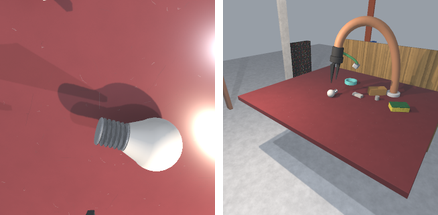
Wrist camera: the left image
Input: depth from camera for the bulb at (143, 141)
(Unit: m) Reply in plain English.
Output: The photo places the bulb at (143, 141) at a depth of 0.198 m.
Input: Guess how far point (15, 127) is from the lens. (Unit: m) Reply in plain English.
Output: From the viewpoint of this photo, point (15, 127) is 0.231 m away.
Input: What's the straight distance from point (120, 35) over to point (187, 92)? (Unit: m) Reply in plain English.
Output: From point (120, 35) to point (187, 92) it is 0.085 m.
